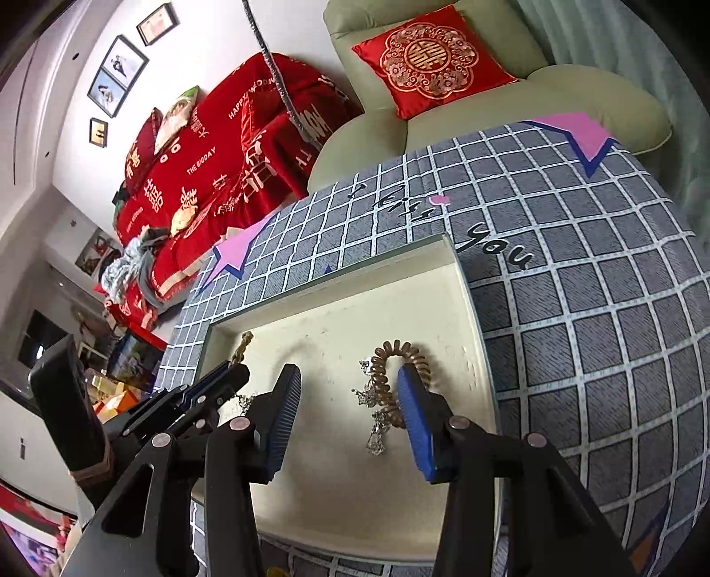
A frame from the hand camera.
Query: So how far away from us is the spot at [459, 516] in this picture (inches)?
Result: 1.7 in
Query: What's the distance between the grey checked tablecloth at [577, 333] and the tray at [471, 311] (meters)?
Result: 0.079 m
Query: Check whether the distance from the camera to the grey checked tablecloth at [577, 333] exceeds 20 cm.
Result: No
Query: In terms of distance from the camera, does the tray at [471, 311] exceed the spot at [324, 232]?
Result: No
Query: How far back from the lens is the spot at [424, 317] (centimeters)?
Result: 20.0 cm
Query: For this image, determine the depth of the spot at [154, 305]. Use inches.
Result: 62.4 in
